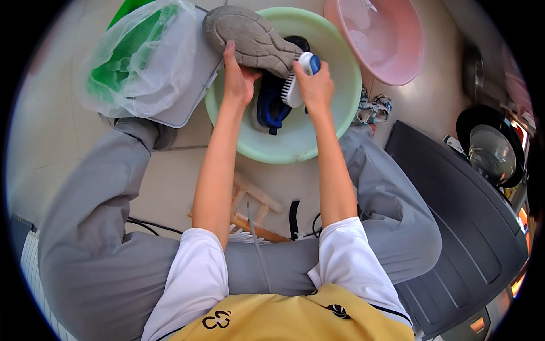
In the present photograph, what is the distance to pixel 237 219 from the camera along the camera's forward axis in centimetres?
35.1

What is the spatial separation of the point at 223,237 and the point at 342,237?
0.193m

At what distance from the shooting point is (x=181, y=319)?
126 millimetres

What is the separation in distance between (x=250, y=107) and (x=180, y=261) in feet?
1.229

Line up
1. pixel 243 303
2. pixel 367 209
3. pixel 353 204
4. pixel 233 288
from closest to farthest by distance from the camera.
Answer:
pixel 243 303, pixel 233 288, pixel 353 204, pixel 367 209

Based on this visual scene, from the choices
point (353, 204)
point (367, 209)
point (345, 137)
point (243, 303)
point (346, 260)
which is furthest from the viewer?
point (345, 137)

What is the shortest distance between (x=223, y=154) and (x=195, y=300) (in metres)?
0.219

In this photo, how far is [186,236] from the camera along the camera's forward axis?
0.739ft

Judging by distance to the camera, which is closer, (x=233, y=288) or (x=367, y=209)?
(x=233, y=288)

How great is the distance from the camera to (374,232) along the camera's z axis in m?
0.285

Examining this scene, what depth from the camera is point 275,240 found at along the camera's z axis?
1.411 ft

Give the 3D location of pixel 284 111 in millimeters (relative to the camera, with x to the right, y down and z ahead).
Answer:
(23, -152, 384)

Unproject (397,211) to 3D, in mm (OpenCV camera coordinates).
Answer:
(249, 69, 283)

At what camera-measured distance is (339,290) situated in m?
0.184

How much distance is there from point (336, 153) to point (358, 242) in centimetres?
15.2

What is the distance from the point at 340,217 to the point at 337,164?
9.1 cm

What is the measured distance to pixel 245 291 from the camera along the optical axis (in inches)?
9.80

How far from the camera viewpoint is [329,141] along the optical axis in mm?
286

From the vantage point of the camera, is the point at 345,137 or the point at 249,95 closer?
the point at 249,95

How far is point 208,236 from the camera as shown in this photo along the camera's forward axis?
238mm

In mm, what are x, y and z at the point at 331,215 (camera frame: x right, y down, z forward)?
(100, 67, 290)

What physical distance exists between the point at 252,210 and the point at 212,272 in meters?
0.381

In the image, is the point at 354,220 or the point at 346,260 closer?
the point at 346,260
